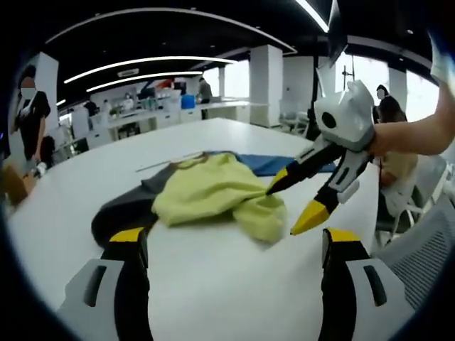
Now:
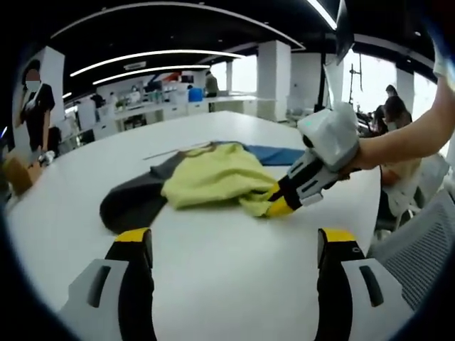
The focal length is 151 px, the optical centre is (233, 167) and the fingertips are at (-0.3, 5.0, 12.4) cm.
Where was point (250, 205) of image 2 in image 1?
[244, 220]
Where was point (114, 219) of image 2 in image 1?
[105, 237]
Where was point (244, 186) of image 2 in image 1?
[237, 200]
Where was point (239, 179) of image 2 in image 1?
[231, 193]
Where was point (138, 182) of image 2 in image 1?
[129, 197]
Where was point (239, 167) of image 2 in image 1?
[231, 179]
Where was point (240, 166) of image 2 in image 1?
[233, 179]
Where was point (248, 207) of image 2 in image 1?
[242, 223]
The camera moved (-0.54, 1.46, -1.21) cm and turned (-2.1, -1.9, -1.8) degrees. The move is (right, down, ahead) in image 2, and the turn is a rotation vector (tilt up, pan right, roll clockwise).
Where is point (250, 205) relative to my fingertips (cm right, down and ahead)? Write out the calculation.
Same point in image 1: (244, 220)
Lens distortion: too large to triangulate
Estimated depth ≈ 24.8 cm
Right of the camera ≈ 2.8 cm
Down from the camera ≈ 6.4 cm
Offset = (right, down, depth) - fingertips = (2.8, 6.4, 24.8) - (-0.3, 5.0, 12.4) = (3.1, 1.4, 12.4) cm
Is that point where the fingertips would close? no
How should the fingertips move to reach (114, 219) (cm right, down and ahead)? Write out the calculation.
Same point in image 1: (105, 237)
Lens distortion: too large to triangulate
Estimated depth ≈ 18.9 cm
Right of the camera ≈ -20.8 cm
Down from the camera ≈ 9.0 cm
Offset = (right, down, depth) - fingertips = (-20.8, 9.0, 18.9) - (-0.3, 5.0, 12.4) = (-20.5, 4.0, 6.5) cm
Is that point where the fingertips would close? no
